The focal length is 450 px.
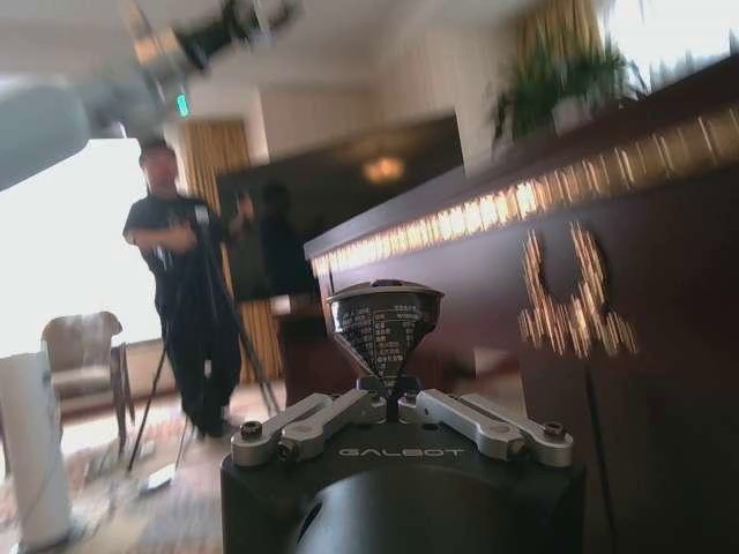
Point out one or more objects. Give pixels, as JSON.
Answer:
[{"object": "dark printed can", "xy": [385, 321]}]

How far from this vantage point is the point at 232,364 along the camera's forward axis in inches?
95.23

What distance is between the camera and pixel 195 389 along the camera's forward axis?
2.332 meters
